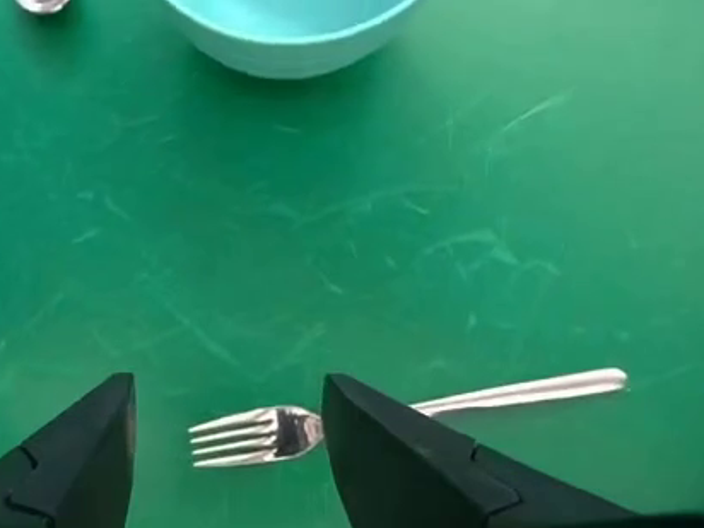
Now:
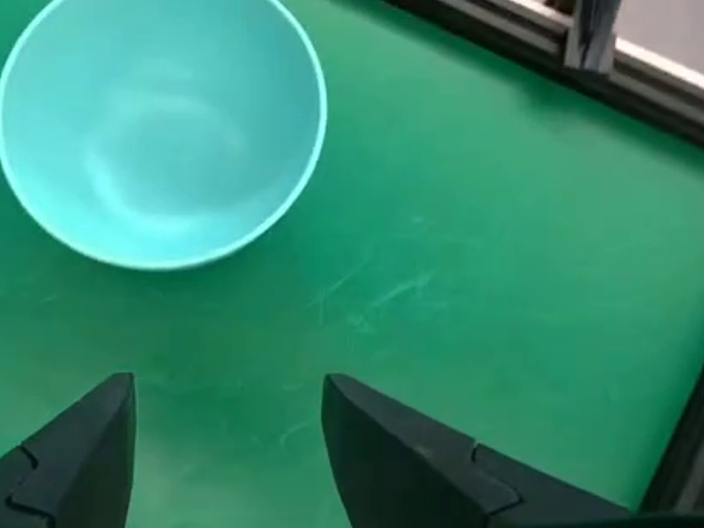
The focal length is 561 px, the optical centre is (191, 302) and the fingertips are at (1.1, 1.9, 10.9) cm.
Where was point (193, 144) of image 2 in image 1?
out of view
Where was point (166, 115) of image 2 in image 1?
out of view
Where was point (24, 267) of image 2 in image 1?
[142, 108]
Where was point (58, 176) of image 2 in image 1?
out of view
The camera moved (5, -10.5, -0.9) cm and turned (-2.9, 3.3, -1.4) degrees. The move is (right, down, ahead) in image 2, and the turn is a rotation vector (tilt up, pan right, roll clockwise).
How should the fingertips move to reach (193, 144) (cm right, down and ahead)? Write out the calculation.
In image 1: out of view, so can't triangulate
Estimated depth ≈ 29.9 cm
Right of the camera = (x - centre x) × depth / focal length = (193 - 191) × 29.9 / 561 = 0.1 cm
Down from the camera = (y - centre y) × depth / focal length = (144 - 302) × 29.9 / 561 = -8.4 cm
From the fingertips = (right, down, depth) - fingertips = (0.1, -8.4, 29.9) - (1.1, 1.9, 10.9) = (-1.0, -10.3, 19.0) cm
Between the fingers? no
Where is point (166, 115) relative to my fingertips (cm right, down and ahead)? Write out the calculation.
In image 1: out of view, so can't triangulate
Estimated depth ≈ 29.8 cm
Right of the camera = (x - centre x) × depth / focal length = (166 - 191) × 29.8 / 561 = -1.3 cm
Down from the camera = (y - centre y) × depth / focal length = (115 - 302) × 29.8 / 561 = -9.9 cm
From the fingertips = (right, down, depth) - fingertips = (-1.3, -9.9, 29.8) - (1.1, 1.9, 10.9) = (-2.4, -11.8, 18.9) cm
Between the fingers? no
